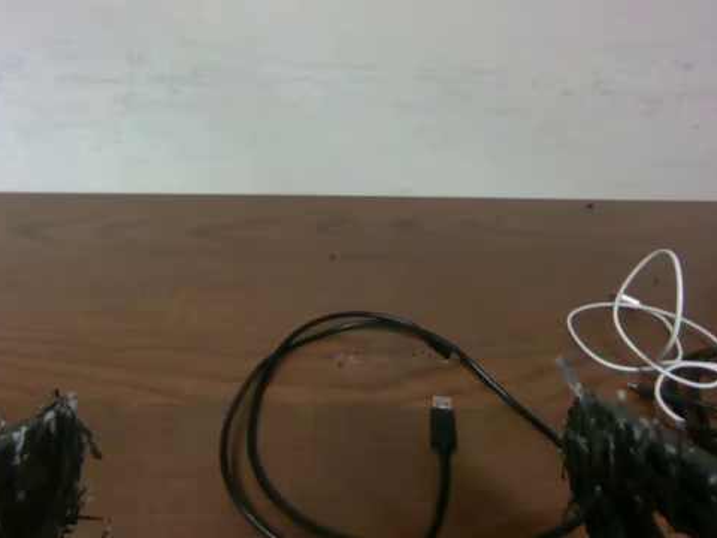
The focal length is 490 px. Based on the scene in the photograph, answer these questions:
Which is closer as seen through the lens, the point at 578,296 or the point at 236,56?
the point at 578,296

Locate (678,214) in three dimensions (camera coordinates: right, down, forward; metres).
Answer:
(0.385, -0.066, 0.621)

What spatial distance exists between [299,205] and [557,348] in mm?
331

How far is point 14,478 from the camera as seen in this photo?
0.234 ft

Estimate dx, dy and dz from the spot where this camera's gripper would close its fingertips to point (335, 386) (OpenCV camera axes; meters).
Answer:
(-0.007, 0.046, 0.241)

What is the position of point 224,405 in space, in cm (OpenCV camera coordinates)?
(-8.8, 9.0, 31.1)

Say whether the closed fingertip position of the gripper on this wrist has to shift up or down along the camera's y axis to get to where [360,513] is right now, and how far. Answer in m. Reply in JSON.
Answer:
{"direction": "down", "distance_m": 0.095}

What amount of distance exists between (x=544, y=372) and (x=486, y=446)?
0.087m

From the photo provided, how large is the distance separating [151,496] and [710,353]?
1.299 ft

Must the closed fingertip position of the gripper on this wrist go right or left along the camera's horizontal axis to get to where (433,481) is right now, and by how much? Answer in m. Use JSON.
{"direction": "right", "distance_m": 0.051}

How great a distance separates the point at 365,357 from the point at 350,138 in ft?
1.020

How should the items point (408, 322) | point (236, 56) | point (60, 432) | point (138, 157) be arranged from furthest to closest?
point (138, 157) > point (236, 56) > point (408, 322) > point (60, 432)

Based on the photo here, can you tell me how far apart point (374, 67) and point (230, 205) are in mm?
229

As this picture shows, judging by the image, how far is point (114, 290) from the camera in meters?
0.411

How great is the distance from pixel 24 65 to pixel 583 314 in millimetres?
621

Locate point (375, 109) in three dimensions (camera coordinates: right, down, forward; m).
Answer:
(0.019, -0.185, 0.566)

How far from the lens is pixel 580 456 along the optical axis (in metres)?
0.087

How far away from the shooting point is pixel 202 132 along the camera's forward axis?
1.820ft

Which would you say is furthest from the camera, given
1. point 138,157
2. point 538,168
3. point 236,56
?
point 538,168

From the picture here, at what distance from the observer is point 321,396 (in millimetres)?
326

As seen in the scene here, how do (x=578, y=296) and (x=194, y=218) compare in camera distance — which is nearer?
(x=578, y=296)

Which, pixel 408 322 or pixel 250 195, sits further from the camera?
pixel 250 195

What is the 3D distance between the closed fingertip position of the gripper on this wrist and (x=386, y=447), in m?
0.215

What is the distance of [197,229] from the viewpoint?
51.8 centimetres

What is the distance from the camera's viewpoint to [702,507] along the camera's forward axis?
0.065 meters

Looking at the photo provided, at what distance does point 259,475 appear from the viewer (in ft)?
0.883

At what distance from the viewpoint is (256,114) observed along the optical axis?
55.1 centimetres
